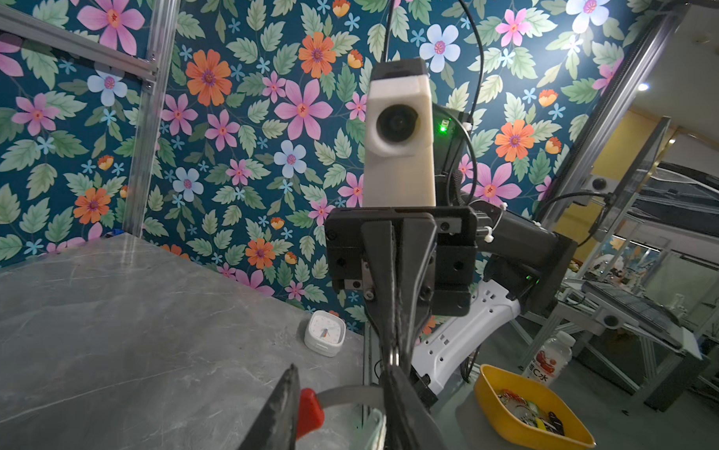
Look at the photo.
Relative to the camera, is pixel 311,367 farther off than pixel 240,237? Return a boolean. False
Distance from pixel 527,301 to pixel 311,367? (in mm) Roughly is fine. 420mm
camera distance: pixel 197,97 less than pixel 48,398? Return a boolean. False
